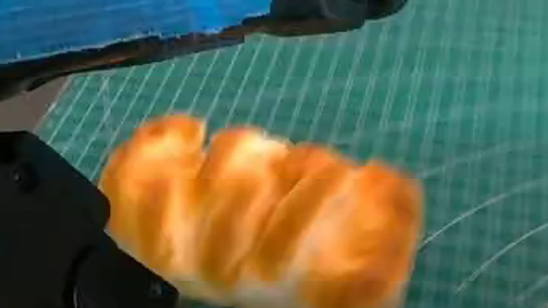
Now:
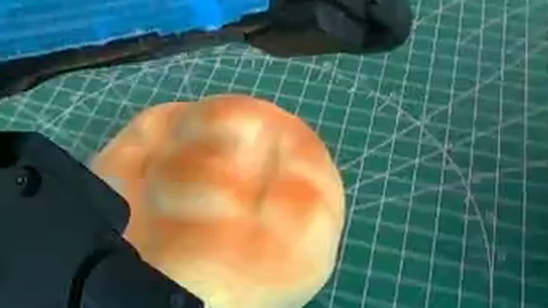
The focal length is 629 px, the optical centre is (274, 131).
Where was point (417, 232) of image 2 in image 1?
out of view
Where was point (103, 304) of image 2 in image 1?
on the gripper
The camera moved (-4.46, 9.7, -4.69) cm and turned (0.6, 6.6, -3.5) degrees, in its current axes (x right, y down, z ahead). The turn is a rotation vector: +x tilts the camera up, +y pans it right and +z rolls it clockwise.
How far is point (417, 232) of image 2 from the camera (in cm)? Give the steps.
Match in image 1: out of view, so can't triangulate
Depth ≈ 20.9 cm
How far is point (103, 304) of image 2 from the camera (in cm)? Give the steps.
Match in image 1: it moves with the camera, so can't triangulate
Depth ≈ 9.0 cm
